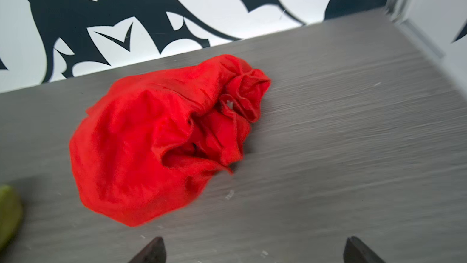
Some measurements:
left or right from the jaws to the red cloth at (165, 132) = Left.
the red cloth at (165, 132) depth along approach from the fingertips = 0.142 m.
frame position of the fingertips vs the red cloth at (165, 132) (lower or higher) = Lower.
